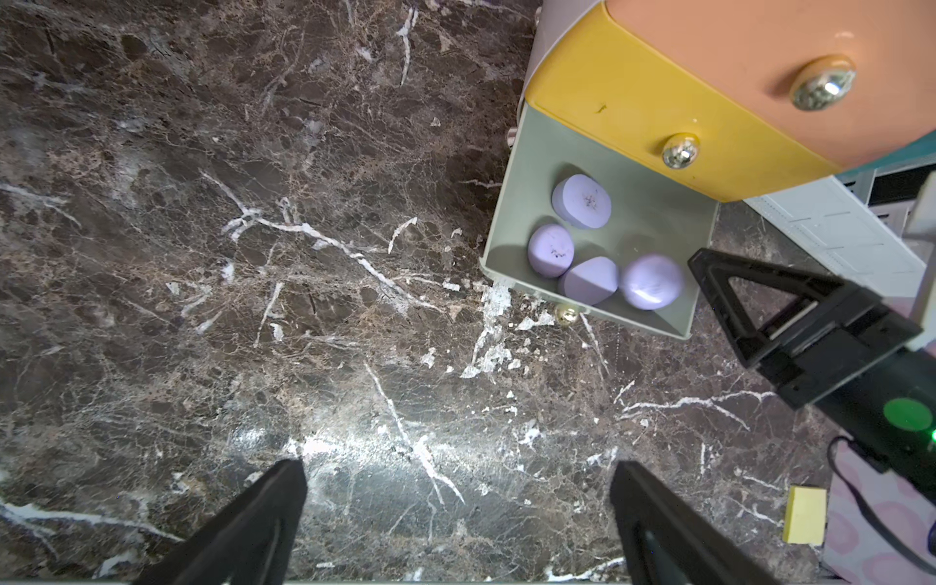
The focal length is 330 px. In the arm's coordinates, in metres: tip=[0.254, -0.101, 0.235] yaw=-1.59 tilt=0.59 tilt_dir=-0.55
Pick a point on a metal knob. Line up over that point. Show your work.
Metal knob: pixel (680, 149)
Going straight down, the gripper lands at: (380, 358)
Error right in the picture: about 0.188 m
Error up in the picture: about 0.147 m
Picture right, in the arm's axes = (cos(yaw), sin(yaw)) = (cos(-1.59), sin(-1.59)) = (-0.019, -1.000)
Picture up, in the arm's axes = (-sin(yaw), cos(yaw)) = (1.000, -0.019)
Move = error right * picture right + error up * picture up = 0.188 * (-0.019, -1.000) + 0.147 * (1.000, -0.019) = (0.143, -0.191) m
New position = tip + move = (0.254, -0.101) + (0.143, -0.191) = (0.397, -0.292) m
Distance to move = sqrt(0.143^2 + (-0.191)^2) = 0.239 m
Lined up already (within 0.02 m)? 0.239 >= 0.02, so no
